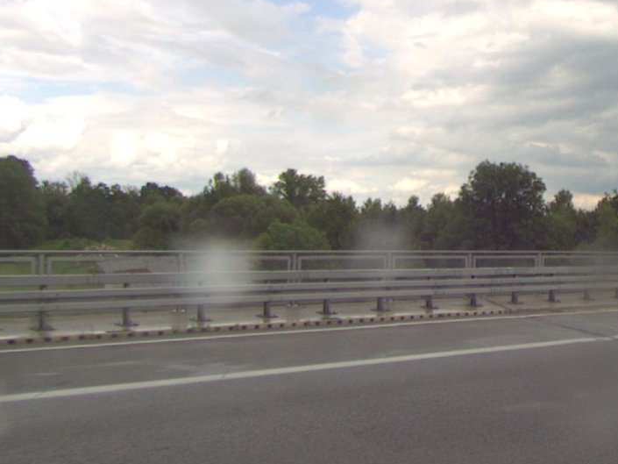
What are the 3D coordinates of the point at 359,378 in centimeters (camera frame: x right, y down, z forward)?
(54, 145, 897)

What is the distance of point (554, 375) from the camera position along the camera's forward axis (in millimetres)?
9175

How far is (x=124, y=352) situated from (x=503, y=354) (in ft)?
16.0

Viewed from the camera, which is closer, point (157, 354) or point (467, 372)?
point (467, 372)

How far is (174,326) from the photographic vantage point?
1449 centimetres

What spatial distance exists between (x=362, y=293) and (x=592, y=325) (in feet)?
15.3

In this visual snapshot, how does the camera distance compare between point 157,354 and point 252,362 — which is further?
point 157,354

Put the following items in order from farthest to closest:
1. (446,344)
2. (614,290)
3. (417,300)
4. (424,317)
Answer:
1. (614,290)
2. (417,300)
3. (424,317)
4. (446,344)

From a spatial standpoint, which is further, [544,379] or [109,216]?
[544,379]

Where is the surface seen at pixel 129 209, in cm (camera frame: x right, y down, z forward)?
(-152, -19, 780)

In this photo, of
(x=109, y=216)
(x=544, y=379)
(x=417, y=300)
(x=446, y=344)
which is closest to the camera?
(x=109, y=216)

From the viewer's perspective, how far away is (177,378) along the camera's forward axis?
926 cm

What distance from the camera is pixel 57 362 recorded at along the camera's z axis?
35.2 feet

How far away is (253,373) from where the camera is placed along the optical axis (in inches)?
374

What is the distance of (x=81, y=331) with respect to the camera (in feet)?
44.9

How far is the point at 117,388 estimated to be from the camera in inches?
335

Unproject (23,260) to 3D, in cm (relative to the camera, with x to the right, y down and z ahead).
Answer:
(-460, 46, 1497)

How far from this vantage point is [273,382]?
882cm

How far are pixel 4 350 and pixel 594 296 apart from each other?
1457 cm

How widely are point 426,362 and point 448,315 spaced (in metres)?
6.75

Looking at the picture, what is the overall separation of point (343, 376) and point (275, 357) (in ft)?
5.66

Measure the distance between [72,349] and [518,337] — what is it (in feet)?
20.9

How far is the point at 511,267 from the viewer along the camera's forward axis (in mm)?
19767
